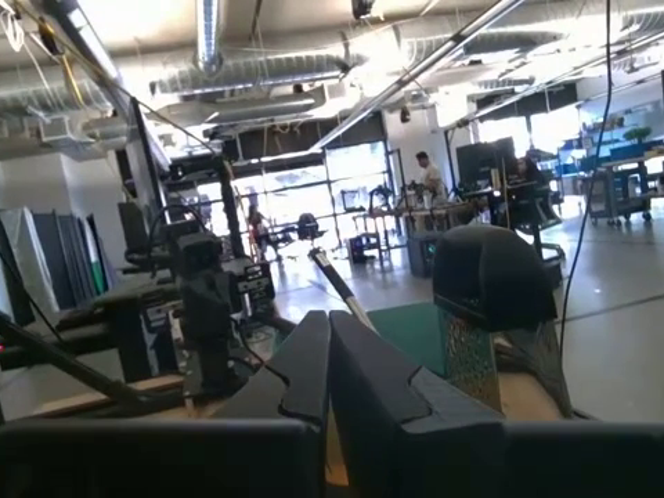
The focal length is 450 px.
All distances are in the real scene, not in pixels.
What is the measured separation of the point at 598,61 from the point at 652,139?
1.057 meters

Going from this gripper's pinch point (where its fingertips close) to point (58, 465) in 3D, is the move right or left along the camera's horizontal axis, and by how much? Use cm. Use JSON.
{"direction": "left", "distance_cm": 2.1}

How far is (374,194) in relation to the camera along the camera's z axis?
17.469 ft

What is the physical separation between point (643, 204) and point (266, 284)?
19.507ft

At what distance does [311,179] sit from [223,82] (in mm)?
1507

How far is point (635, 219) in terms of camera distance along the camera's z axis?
5.596m

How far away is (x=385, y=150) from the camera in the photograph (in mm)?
5384

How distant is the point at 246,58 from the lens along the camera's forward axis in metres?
4.201

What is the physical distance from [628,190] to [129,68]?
5.551m

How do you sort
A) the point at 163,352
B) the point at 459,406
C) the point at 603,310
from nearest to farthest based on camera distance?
the point at 459,406
the point at 163,352
the point at 603,310

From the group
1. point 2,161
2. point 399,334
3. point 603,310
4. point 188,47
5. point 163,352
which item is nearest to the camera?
point 399,334

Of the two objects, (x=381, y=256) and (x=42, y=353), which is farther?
(x=381, y=256)

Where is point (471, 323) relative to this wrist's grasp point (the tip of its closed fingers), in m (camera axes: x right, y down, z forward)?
(0.109, 0.040, 0.256)

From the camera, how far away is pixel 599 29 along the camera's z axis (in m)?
5.049

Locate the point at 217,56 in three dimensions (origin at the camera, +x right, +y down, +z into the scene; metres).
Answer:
(-1.022, -1.720, 3.916)

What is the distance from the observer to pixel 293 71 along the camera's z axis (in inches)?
173.98

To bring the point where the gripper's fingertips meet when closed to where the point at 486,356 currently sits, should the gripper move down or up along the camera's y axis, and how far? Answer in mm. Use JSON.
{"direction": "down", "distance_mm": 63}

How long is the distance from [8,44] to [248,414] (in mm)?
4582

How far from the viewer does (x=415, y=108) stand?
5.449 meters

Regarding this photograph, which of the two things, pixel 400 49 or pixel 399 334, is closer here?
pixel 399 334

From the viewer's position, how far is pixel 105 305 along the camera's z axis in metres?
1.113

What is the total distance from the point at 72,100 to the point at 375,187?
3300mm

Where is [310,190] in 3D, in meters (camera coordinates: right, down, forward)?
(-0.263, -0.683, 5.239)

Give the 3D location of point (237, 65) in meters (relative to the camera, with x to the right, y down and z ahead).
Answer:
(-0.911, -1.750, 4.215)

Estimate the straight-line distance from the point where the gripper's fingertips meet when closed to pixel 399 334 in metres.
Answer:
0.543

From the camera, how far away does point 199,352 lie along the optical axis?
730 mm
